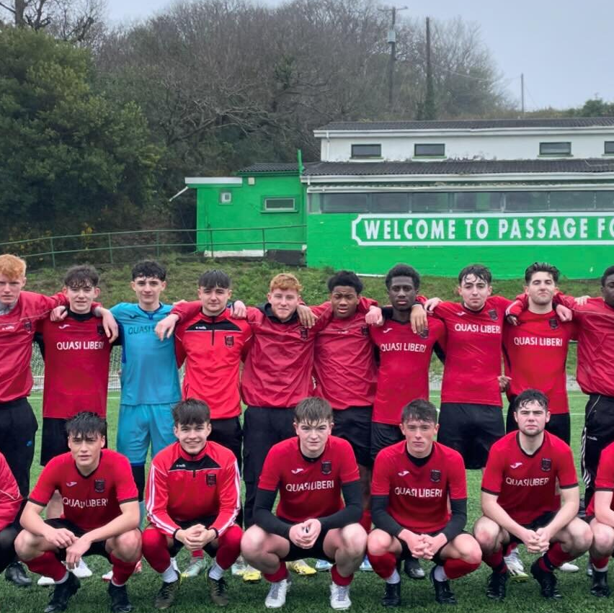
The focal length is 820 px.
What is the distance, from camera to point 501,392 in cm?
511

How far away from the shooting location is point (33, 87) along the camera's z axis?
25.1m

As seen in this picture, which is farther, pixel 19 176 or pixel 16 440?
pixel 19 176

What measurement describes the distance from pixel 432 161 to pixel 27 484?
916 inches

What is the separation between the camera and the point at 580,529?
4065 millimetres

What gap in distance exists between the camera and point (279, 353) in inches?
195

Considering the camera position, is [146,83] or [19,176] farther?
[146,83]

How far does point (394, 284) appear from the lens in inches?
191

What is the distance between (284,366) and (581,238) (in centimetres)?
1834

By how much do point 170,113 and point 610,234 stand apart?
57.6 ft

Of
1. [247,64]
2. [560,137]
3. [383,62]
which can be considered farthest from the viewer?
[383,62]

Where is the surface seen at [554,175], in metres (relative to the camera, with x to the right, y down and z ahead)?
(7.10, -3.76, 23.22)

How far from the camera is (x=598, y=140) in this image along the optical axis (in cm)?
2781

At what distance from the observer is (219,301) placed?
16.1 feet

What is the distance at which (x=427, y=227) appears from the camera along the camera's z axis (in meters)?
21.9

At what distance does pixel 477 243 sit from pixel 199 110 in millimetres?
14944

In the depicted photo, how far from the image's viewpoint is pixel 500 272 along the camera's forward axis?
21.5m

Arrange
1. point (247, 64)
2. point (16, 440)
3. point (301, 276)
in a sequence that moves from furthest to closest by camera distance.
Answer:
point (247, 64) > point (301, 276) > point (16, 440)

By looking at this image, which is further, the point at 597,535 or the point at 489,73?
the point at 489,73

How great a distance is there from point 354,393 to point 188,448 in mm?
1185

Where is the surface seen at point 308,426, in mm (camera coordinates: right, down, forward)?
(11, 597, 4064)

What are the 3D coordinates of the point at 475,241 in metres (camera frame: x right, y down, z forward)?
(4.53, -1.73, 21.78)

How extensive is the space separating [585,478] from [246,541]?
2.38 metres
